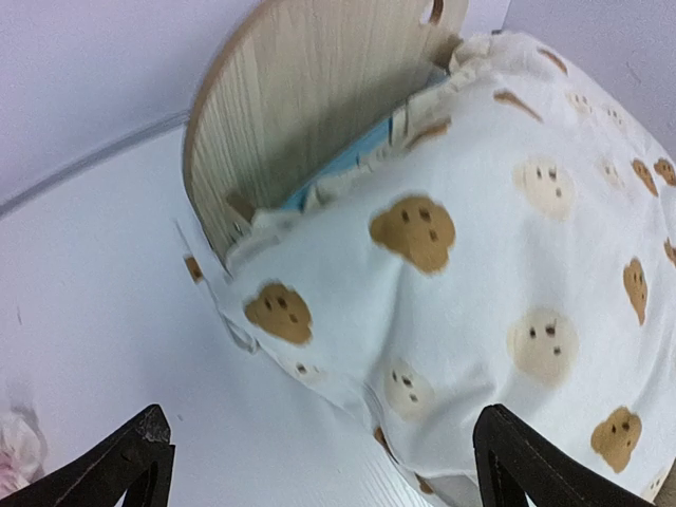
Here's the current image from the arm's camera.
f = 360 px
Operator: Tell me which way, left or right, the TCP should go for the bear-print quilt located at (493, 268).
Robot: right
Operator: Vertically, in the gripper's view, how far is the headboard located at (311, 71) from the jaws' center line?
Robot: up by 0.100 metres
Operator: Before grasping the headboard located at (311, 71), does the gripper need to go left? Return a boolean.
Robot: true
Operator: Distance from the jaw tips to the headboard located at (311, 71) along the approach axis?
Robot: about 0.199 metres
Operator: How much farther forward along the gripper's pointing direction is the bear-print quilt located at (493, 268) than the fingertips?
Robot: about 0.069 metres
